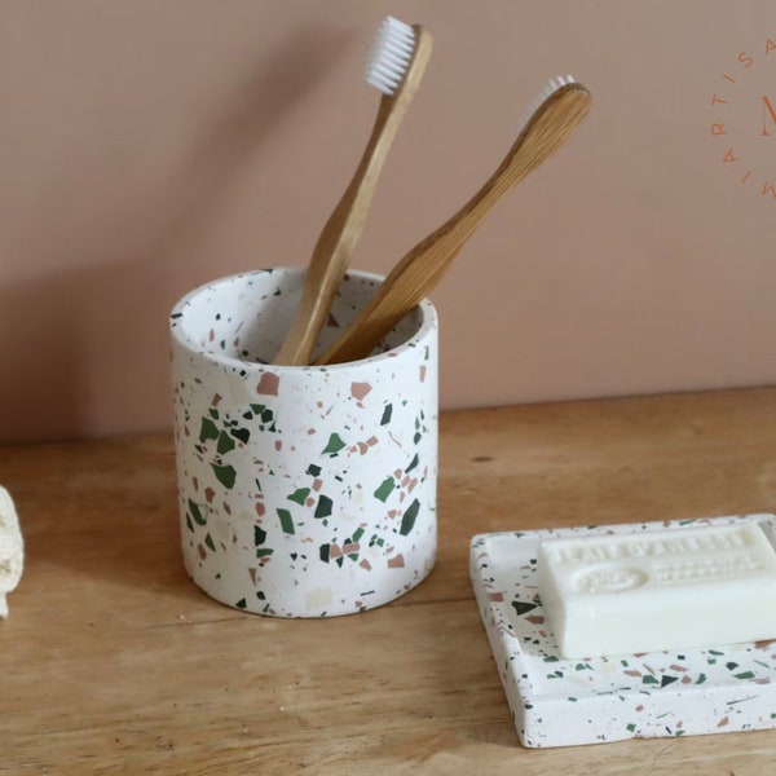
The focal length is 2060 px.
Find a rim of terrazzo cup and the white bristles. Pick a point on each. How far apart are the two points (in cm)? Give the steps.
Rim of terrazzo cup: at (252, 365), depth ≈ 62.7 cm
White bristles: at (389, 54), depth ≈ 68.3 cm
Gap across the image ≈ 11.2 cm
Depth gap = 68.3 − 62.7 = 5.6 cm
Distance = √(gap across the image² + depth gap²) = √(11.2² + 5.6²) = 12.5 cm
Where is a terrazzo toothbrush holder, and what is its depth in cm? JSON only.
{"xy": [303, 453], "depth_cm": 63.3}
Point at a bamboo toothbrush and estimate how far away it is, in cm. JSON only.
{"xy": [355, 203], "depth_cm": 67.7}
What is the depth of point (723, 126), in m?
0.750
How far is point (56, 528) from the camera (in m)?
0.708
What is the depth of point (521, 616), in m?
0.641
